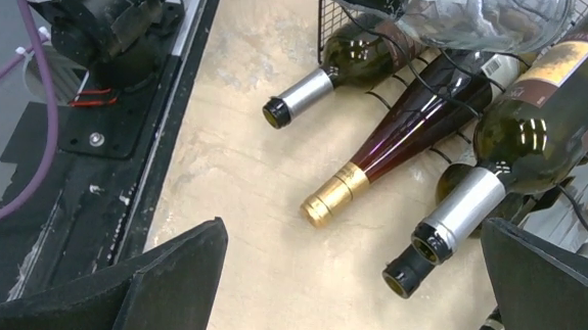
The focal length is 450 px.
**I need to know whether the bottle at pixel column 543, row 123 is less than 13 centimeters from the hand's fingertips. Return a boolean.**
false

